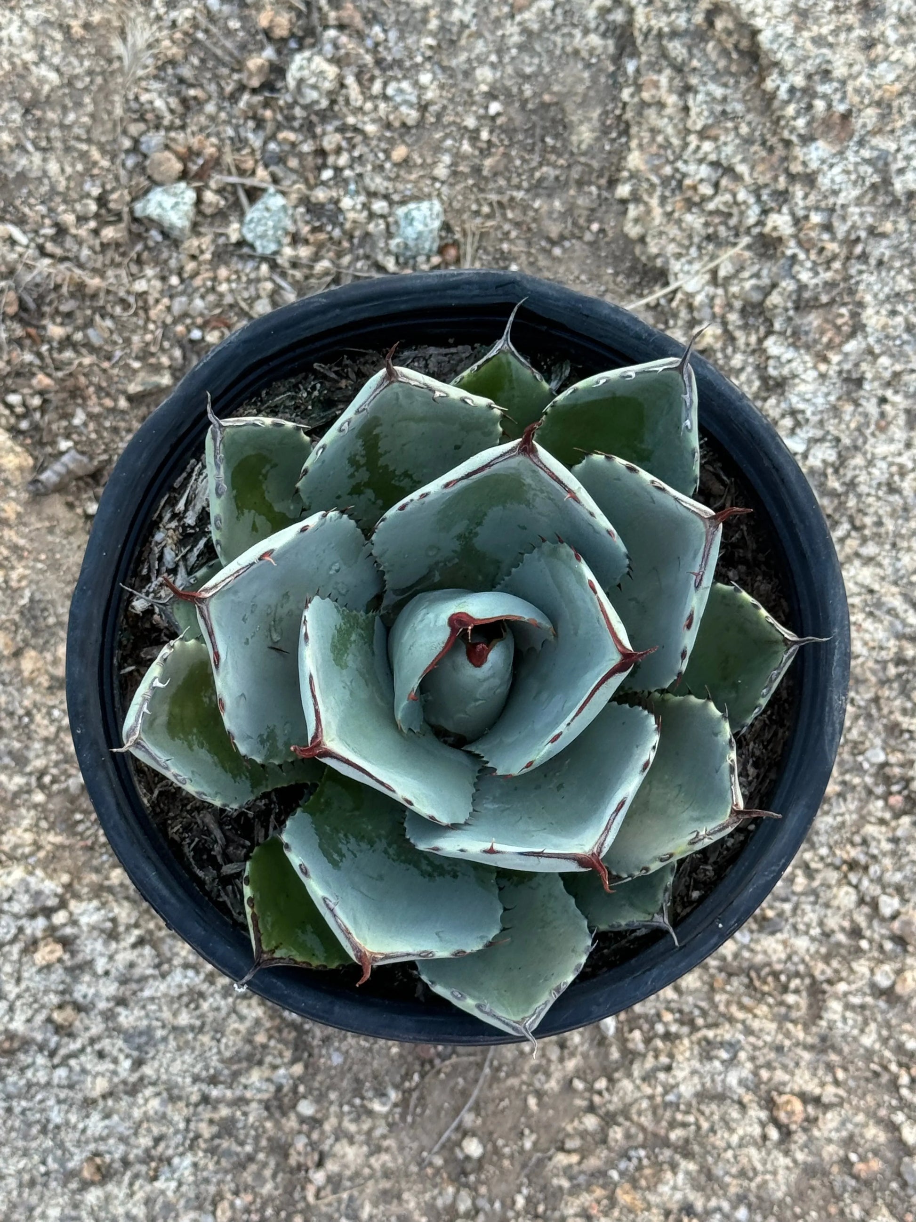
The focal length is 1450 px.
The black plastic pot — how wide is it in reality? 28.1 cm
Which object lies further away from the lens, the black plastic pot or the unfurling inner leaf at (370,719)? The black plastic pot
